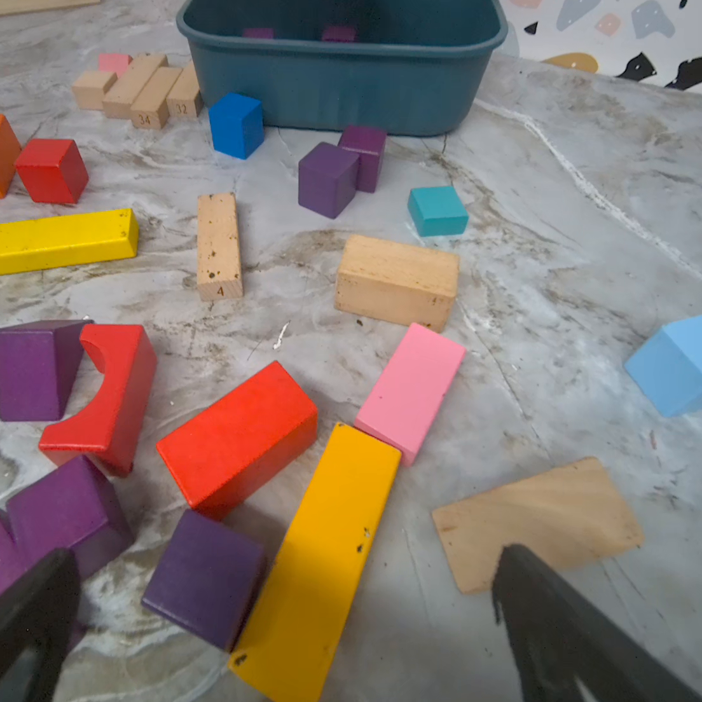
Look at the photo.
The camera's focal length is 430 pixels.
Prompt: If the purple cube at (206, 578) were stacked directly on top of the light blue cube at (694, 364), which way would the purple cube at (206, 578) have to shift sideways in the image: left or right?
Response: right

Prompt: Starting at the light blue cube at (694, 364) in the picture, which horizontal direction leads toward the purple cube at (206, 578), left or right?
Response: left

